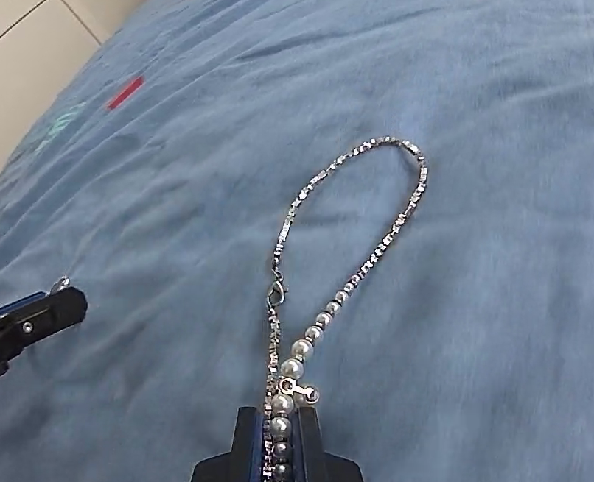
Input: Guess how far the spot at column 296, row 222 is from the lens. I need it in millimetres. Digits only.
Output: 168
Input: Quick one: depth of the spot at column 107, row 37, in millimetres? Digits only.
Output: 1343
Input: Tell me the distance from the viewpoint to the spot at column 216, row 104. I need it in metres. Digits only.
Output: 0.276
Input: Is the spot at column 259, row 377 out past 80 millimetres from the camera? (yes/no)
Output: Yes
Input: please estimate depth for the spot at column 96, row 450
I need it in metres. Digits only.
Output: 0.153
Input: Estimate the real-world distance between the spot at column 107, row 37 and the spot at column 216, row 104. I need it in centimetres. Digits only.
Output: 136.6
